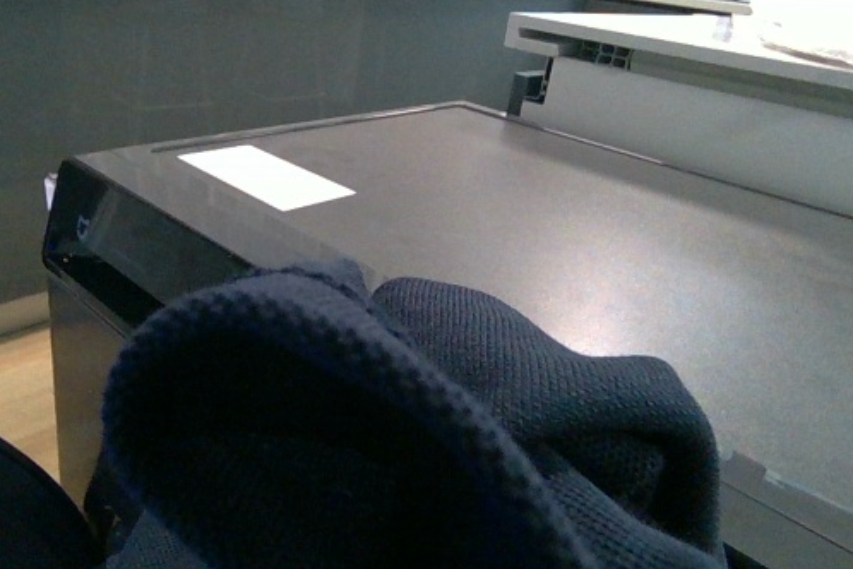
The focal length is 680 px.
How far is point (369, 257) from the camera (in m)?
0.416
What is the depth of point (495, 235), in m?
0.483
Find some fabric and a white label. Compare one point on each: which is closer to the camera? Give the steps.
Fabric: at (411, 383), depth ≈ 6.3 cm
White label: at (249, 168), depth ≈ 52.8 cm
Comparison: 6.3 < 52.8
Answer: fabric
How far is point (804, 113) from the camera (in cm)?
64.8
